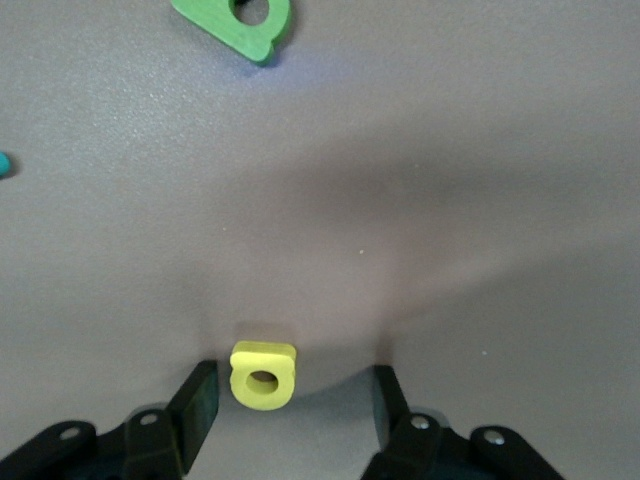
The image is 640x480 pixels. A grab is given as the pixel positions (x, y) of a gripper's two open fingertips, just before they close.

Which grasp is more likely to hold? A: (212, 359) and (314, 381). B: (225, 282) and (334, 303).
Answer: A

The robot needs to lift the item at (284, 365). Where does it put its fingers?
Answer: [[203, 370], [322, 379]]

